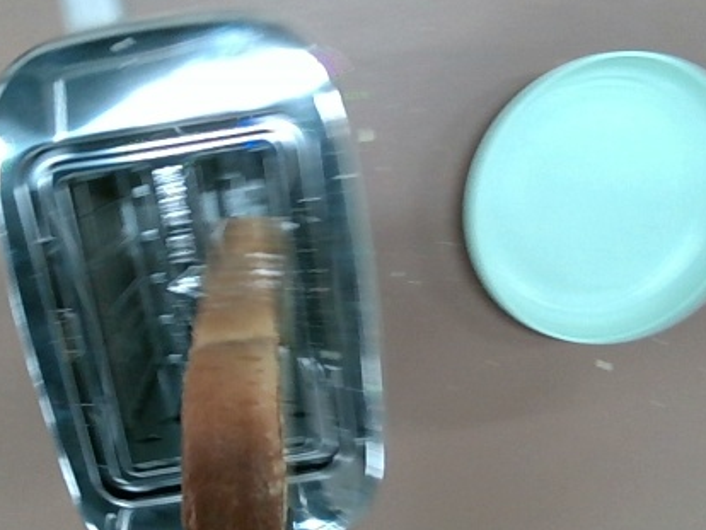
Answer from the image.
In this picture, how far from the camera is the spot at pixel 33,23? Roughly is fine. Say it as you would aloud.
Forty-one centimetres

Straight-line distance, the spot at pixel 526,525 to the spot at pixel 606,89? Roughly is fine. Say it as you would aloud.
Thirty-four centimetres

Check which of the spot at pixel 48,510 and the spot at pixel 219,343 is farther from the camera.
The spot at pixel 48,510

Estimate the distance that separates the spot at pixel 219,343 and the spot at pixel 48,510. Roughly is fine. Say it as you would aloud.
Forty-four centimetres

Is it the spot at pixel 490,178 or the spot at pixel 526,525 that's farther from the camera?
The spot at pixel 526,525

i need the depth for the spot at pixel 613,193
Roughly is fine. Say it as you would aloud.
Forty-eight centimetres

distance the spot at pixel 490,178 and the spot at pixel 33,23
Roughly is fine. Say it as you would aloud.
Thirty-one centimetres

Judge whether the spot at pixel 606,89 lies more than 100 centimetres away from the camera. Reply YES or NO.
NO

